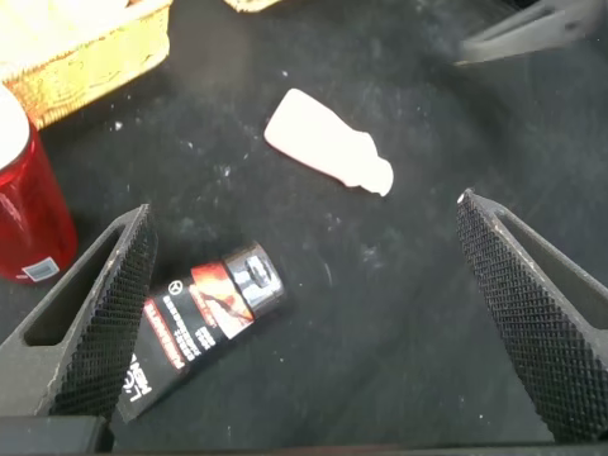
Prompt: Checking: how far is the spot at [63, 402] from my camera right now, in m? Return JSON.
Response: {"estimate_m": 0.066}

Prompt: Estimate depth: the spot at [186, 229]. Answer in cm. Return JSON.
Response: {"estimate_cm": 30.2}

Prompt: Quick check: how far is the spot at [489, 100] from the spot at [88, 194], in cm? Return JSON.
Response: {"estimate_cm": 42.4}

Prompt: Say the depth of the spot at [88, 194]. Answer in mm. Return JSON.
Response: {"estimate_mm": 285}

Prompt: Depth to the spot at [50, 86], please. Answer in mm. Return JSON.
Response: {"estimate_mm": 265}

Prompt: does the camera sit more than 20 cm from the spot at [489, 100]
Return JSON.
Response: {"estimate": true}

